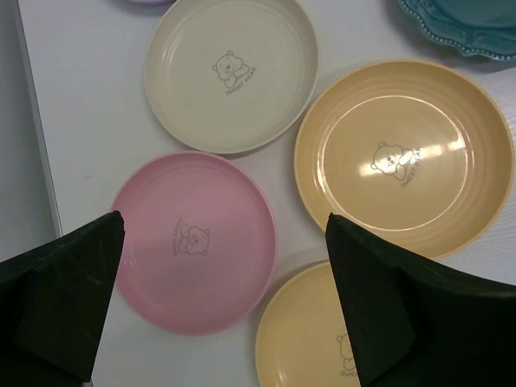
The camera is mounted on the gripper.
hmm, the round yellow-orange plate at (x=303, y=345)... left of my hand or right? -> right
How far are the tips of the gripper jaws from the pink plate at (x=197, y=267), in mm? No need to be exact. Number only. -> 254
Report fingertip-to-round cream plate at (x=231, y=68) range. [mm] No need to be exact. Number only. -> 283
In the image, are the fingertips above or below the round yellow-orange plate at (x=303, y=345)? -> above
